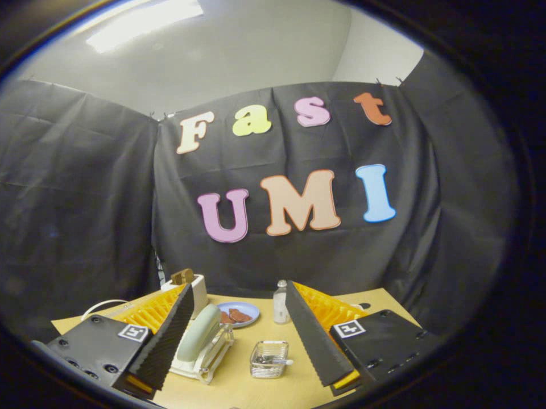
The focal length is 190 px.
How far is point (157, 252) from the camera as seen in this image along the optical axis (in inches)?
37.18

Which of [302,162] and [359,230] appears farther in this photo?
[302,162]

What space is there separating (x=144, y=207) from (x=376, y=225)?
1.242m

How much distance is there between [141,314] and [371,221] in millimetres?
884

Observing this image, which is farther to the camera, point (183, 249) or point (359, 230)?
point (183, 249)

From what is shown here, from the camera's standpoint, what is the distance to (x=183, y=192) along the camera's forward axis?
992 millimetres

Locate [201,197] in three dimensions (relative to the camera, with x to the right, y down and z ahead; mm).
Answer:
(-391, -48, 973)

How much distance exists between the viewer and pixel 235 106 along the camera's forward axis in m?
1.049

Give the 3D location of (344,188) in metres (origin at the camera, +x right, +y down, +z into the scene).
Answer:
(0.343, -0.086, 0.838)

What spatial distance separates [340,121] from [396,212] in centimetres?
60.9

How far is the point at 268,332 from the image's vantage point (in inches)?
18.10

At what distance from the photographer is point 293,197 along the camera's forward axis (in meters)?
0.882

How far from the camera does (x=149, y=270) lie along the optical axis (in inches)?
33.43

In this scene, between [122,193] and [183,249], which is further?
[183,249]

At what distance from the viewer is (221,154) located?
3.249 ft

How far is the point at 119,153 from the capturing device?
748 mm

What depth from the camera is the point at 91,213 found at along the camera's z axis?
21.97 inches

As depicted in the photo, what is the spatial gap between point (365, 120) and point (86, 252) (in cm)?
161.8

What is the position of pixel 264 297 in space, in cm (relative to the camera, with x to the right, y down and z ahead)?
(-2.9, 56.0, 87.0)

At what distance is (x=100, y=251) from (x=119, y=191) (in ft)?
1.281

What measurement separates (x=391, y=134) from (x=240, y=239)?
1056 millimetres
